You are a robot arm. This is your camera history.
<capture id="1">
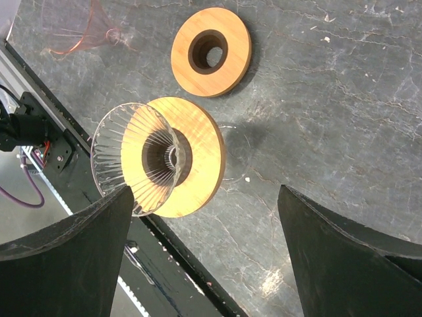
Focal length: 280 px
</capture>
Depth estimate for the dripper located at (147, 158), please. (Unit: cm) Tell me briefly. I'd say 29.4 centimetres.
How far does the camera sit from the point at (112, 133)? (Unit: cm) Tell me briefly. It's about 26.6 centimetres away.
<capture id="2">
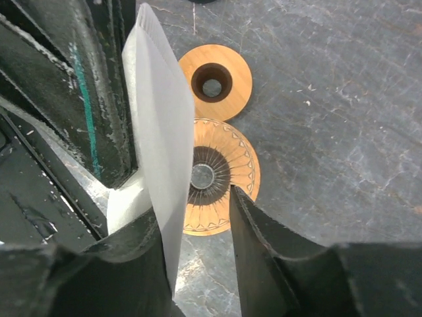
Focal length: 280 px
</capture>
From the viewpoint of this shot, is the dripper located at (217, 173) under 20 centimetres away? no
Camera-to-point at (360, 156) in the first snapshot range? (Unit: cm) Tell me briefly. Maybe 33.6 centimetres.
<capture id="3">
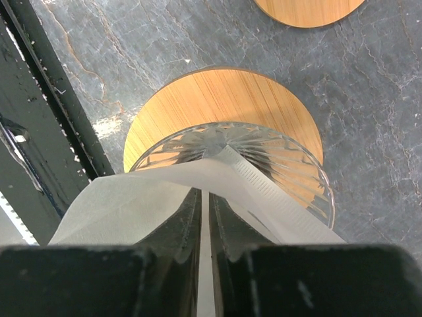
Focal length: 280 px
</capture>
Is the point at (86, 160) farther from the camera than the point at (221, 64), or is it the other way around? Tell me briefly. The point at (86, 160) sits farther back.
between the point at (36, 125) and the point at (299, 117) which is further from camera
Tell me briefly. It's the point at (36, 125).
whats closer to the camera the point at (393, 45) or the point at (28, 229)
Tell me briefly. That's the point at (393, 45).
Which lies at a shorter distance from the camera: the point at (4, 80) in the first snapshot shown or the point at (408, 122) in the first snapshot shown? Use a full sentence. The closer one is the point at (408, 122) in the first snapshot shown.
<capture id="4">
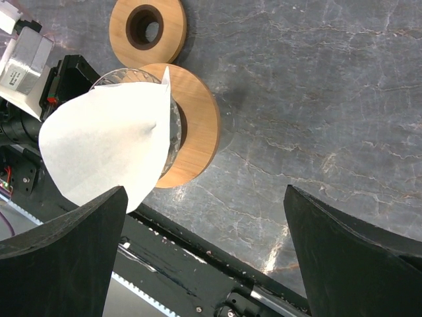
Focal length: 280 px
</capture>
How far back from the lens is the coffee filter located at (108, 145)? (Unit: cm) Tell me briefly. Depth: 18.8 centimetres.
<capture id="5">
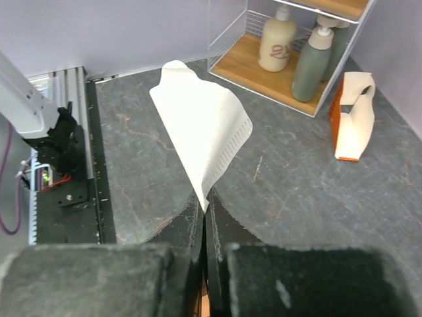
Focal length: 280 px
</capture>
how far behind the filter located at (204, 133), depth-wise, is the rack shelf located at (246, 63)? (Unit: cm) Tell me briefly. About 65.4 centimetres further away.
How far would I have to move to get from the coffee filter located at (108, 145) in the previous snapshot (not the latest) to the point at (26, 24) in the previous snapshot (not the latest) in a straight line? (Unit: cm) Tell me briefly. I get 14.6 centimetres.
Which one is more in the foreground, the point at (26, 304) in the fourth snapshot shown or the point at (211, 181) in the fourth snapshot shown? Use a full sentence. The point at (26, 304) in the fourth snapshot shown sits closer.
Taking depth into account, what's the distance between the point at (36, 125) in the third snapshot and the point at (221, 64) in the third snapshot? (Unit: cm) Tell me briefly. My estimate is 21.4 centimetres.
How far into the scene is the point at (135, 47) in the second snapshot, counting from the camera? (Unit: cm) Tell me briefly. Approximately 7.8 centimetres.
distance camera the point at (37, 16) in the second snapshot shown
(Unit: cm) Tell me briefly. 7.3 centimetres from the camera.
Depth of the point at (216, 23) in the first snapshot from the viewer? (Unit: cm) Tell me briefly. Approximately 38.4 centimetres.
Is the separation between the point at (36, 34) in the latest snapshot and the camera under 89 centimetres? yes
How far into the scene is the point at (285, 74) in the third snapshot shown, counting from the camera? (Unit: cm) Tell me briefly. Looks like 28.9 centimetres.
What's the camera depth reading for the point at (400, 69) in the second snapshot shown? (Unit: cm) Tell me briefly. The depth is 44.5 centimetres.
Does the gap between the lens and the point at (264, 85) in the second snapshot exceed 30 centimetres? yes
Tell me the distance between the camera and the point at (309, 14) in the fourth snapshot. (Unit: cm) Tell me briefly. Around 35.0 centimetres.
